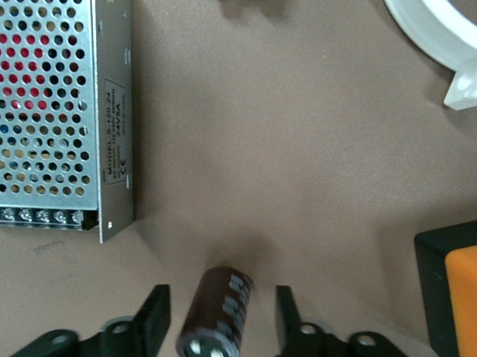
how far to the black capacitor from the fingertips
41mm.
